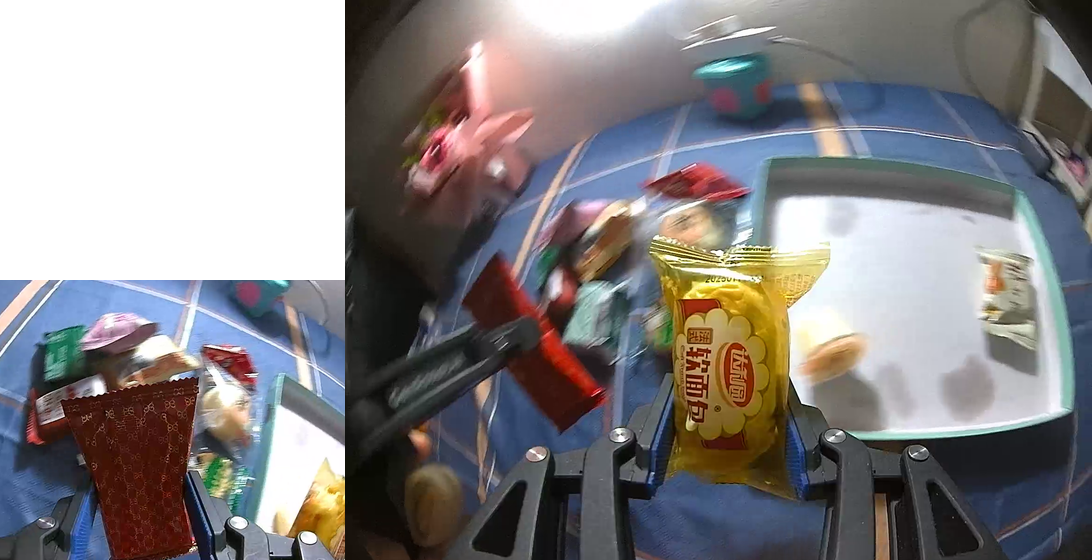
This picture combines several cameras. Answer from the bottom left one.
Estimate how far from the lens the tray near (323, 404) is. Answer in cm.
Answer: 31.8 centimeters
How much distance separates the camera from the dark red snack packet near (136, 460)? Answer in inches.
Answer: 4.1 inches
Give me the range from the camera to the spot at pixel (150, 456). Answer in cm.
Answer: 10.5 centimeters
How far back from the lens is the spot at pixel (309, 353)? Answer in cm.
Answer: 39.7 centimeters
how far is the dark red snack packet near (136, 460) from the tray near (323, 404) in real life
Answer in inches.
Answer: 12.9 inches
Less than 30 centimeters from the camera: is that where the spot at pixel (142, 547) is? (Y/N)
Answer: Y
